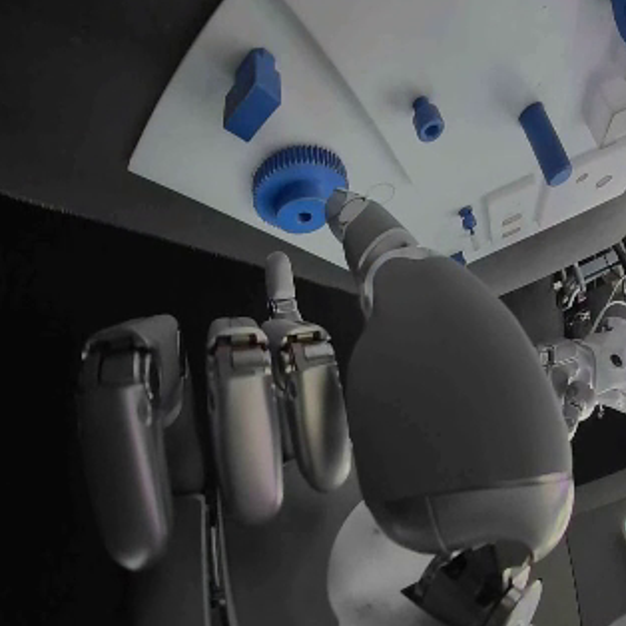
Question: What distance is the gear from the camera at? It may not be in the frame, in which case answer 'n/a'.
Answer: 14.1 cm

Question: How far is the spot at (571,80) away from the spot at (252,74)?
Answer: 17.4 cm

